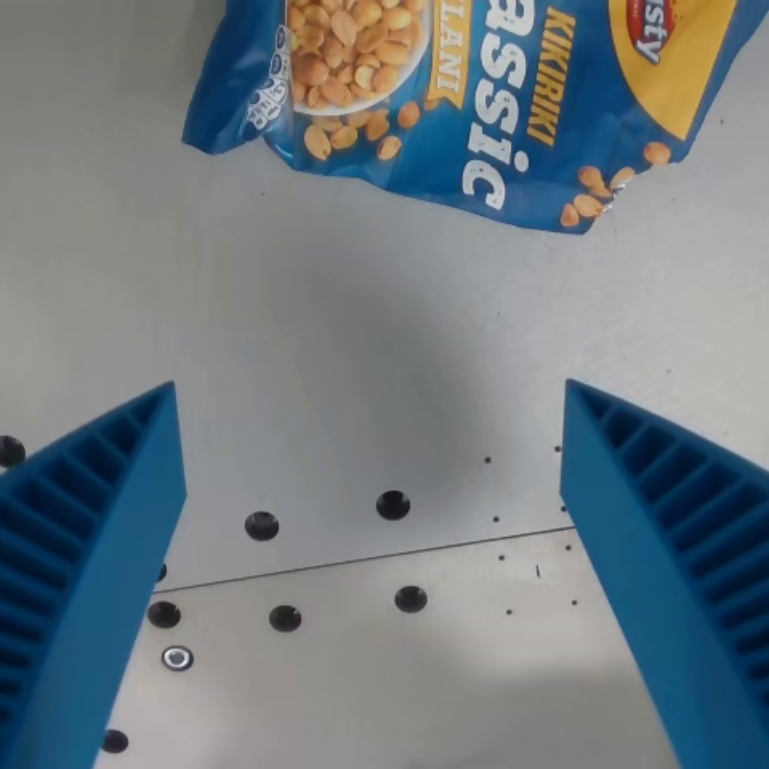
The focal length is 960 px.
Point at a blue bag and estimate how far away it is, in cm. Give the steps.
Location: (468, 88)
Edges: (186, 117), (704, 117)
Size in the image = 704 - 186 = 518 px
Actual size ~ 20.9 cm
Distance = focal length * actual size / size in the image = 960 * 20.9 / 518 = 38.7 cm
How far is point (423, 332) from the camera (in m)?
0.470
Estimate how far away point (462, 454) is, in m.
0.498
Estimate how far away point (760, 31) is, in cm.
41.5
